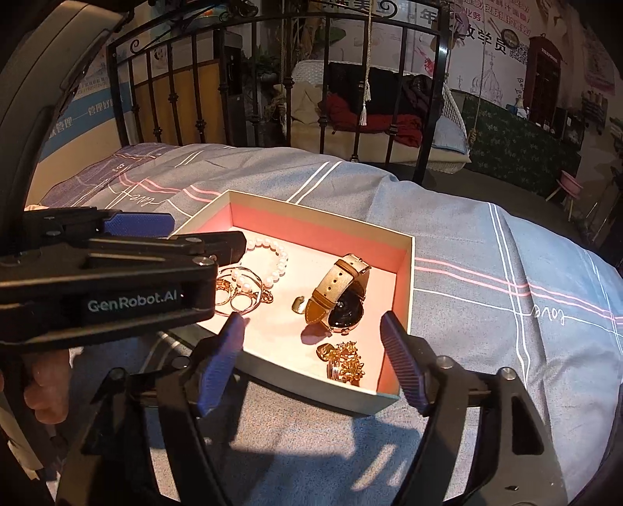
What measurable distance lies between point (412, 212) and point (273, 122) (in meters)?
1.122

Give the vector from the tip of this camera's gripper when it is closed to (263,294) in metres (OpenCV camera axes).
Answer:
(-0.042, 0.000, 0.073)

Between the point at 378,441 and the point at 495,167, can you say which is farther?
the point at 495,167

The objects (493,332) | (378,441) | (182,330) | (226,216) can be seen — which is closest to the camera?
(378,441)

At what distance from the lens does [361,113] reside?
61.9 centimetres

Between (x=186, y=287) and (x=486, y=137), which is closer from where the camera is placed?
(x=186, y=287)

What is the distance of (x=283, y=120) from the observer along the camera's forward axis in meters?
1.137

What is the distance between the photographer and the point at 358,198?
12.48 inches

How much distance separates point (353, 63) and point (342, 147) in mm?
790

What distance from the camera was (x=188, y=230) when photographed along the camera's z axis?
19.8 cm

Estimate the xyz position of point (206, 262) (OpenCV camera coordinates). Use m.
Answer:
(-0.033, 0.003, 0.071)

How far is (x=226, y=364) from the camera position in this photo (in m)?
0.083

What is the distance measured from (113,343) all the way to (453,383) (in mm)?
231

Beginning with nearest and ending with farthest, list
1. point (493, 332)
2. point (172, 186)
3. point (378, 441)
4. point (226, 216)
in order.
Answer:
point (378, 441), point (493, 332), point (226, 216), point (172, 186)

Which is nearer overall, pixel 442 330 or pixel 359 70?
pixel 442 330

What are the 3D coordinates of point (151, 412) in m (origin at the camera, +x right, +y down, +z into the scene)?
(-0.110, 0.111, 0.110)

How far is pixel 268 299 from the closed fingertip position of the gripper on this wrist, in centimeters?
7.9

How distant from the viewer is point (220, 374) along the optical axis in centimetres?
7.6

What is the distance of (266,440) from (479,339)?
0.620ft

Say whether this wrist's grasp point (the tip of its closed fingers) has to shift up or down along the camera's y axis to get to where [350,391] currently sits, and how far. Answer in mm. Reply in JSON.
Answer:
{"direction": "down", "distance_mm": 34}

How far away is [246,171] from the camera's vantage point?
14.67 inches

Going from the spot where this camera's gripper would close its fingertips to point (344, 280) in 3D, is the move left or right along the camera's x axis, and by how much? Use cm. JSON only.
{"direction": "right", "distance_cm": 2.1}

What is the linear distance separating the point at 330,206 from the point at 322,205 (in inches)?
0.42

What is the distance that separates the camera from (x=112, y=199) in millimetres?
325

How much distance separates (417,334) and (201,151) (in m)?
0.508

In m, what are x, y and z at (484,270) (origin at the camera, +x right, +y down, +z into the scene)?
(0.206, 0.022, 0.230)

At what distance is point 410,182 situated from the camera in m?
0.378
